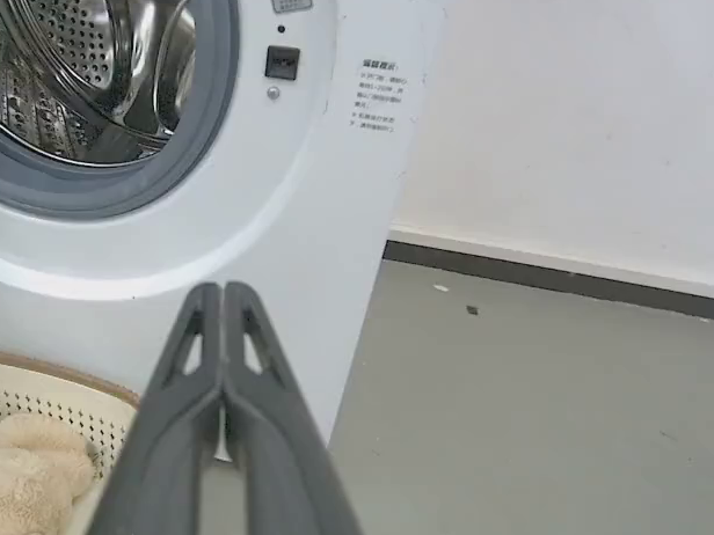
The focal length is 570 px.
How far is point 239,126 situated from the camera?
0.421 meters

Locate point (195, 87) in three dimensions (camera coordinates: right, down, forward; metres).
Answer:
(-0.116, -0.132, 0.399)

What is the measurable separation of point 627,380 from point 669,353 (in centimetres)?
11.8

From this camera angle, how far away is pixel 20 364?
52.4 cm

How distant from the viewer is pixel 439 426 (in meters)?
0.786

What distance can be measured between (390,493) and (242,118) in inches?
18.75

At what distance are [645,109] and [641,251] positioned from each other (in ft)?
0.792

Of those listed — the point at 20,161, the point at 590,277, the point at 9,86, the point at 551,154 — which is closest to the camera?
the point at 20,161

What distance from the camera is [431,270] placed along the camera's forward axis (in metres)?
1.082

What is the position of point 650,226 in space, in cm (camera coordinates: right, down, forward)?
(43.6, -6.3, 99.3)

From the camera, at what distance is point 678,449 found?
847 mm

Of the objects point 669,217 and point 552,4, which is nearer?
point 552,4

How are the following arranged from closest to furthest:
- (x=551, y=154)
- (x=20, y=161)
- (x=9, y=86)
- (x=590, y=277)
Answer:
(x=20, y=161) < (x=9, y=86) < (x=551, y=154) < (x=590, y=277)

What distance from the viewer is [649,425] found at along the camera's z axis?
0.873m

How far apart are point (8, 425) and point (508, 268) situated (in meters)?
0.814

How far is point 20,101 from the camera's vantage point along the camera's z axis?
630mm

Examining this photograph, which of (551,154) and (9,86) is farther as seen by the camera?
(551,154)

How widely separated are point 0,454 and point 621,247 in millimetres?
939

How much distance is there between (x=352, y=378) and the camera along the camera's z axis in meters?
0.821

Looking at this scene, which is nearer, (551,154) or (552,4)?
(552,4)

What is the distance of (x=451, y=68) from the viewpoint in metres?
0.847

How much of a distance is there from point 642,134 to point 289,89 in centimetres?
66.8

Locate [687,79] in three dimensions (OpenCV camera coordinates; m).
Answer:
(0.424, -0.248, 0.858)
